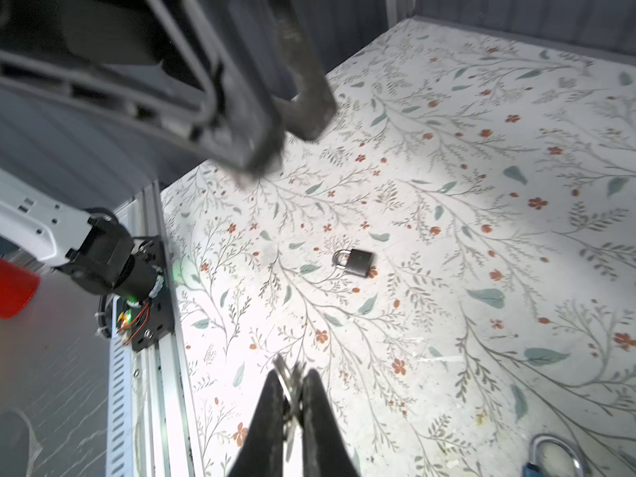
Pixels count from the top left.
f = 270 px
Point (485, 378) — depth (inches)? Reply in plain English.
Seen from the camera, point (485, 378) lies at a depth of 10.3 inches.
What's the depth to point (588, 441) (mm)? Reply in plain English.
The distance from the camera to point (588, 441) is 225 millimetres.
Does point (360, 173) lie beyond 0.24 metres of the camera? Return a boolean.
true
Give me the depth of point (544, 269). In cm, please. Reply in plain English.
In this image, the depth of point (544, 269) is roughly 29.2 centimetres.
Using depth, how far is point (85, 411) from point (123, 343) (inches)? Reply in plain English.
Point (123, 343) lies at a distance from point (85, 411) of about 3.7 inches.
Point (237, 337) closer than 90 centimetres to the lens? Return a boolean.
true
